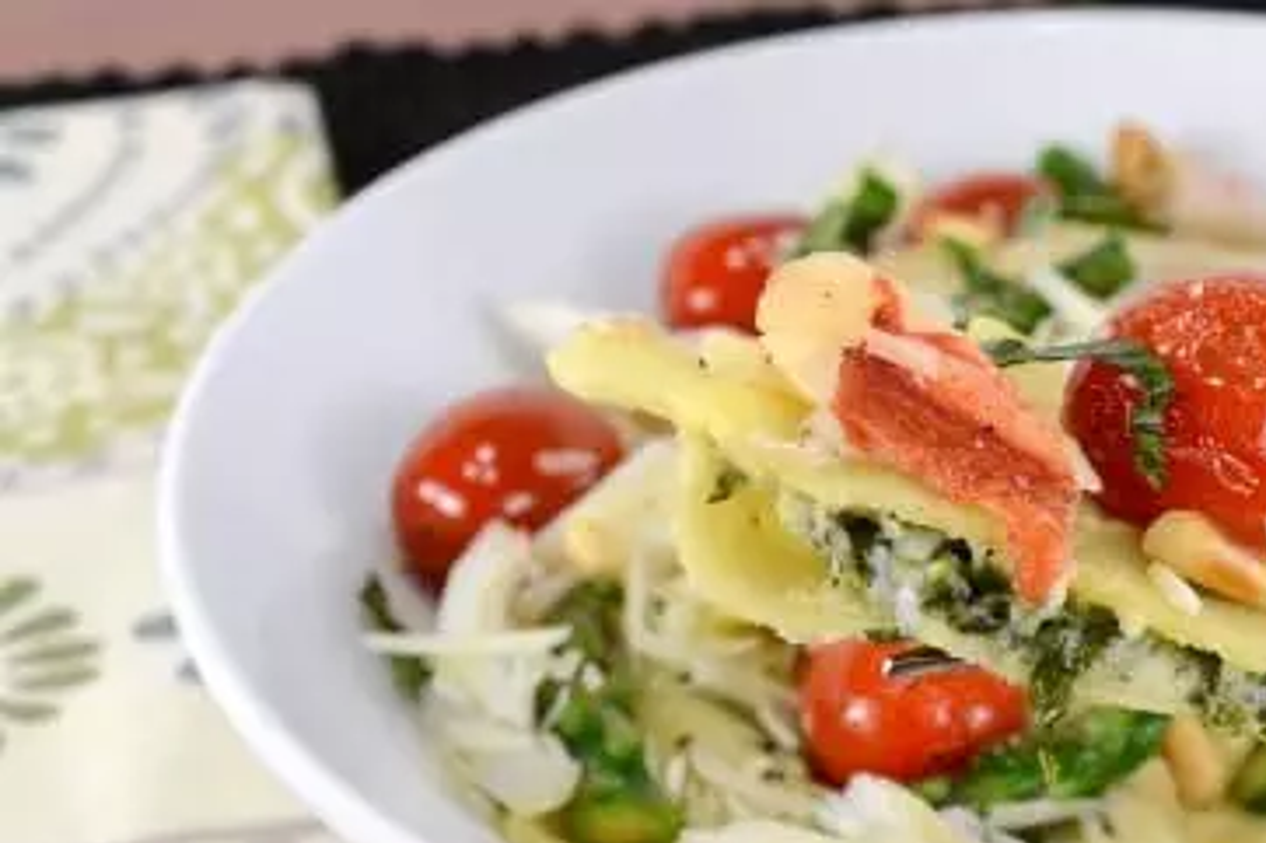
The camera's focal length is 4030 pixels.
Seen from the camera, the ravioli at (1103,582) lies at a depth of 9.8 in.
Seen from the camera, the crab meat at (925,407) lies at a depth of 9.6 in.
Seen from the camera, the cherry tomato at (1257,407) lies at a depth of 10.1 in.
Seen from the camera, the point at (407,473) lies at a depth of 12.1 in.
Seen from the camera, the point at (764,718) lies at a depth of 11.6 in.
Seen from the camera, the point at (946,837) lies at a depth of 11.0 in.
